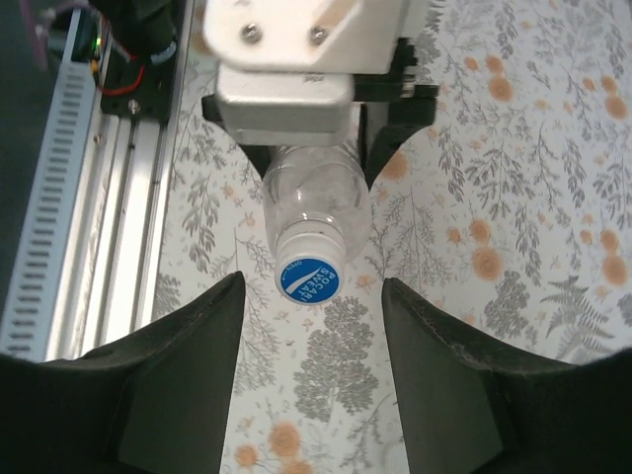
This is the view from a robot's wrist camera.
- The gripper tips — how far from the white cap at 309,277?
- 14 millimetres
